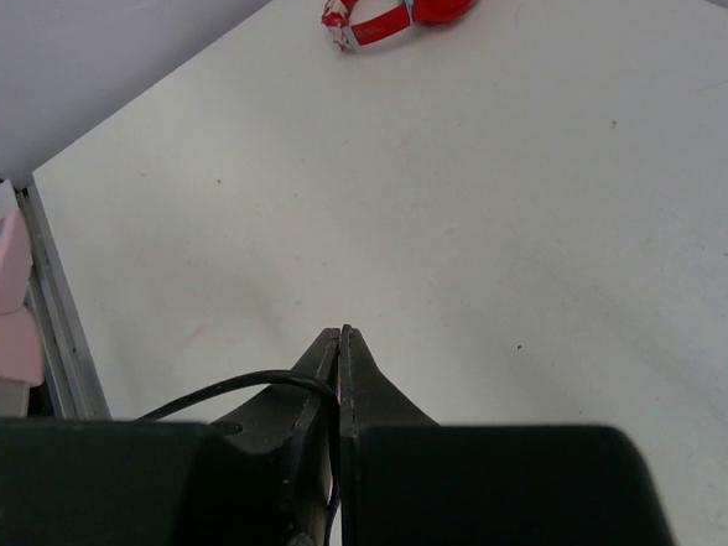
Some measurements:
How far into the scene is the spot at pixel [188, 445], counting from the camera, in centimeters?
3.3 centimeters

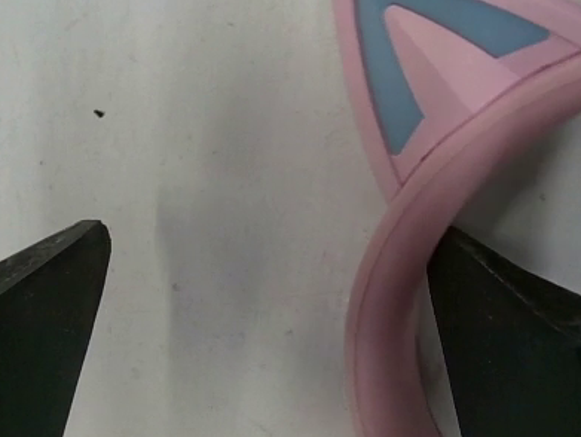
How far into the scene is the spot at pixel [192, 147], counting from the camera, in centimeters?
16.6 centimeters

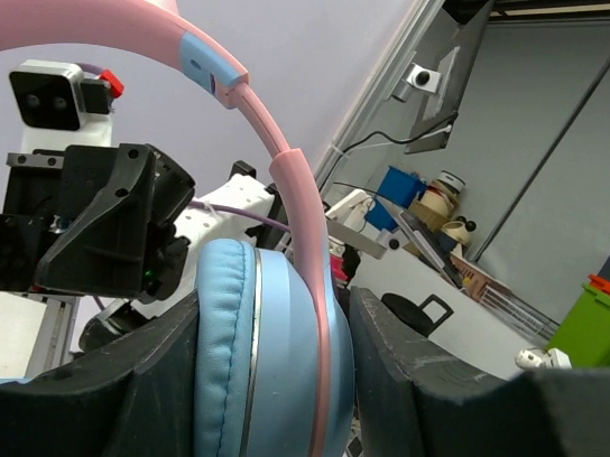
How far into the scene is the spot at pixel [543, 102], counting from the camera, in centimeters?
260.7 centimeters

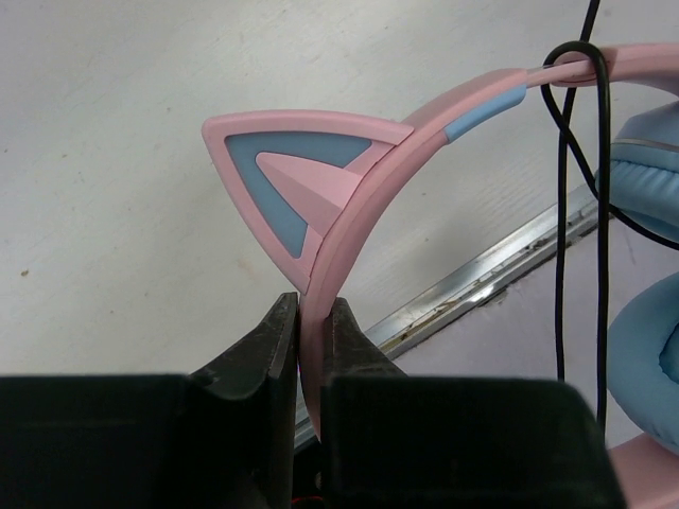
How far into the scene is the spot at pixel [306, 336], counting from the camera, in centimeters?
11.9 centimeters

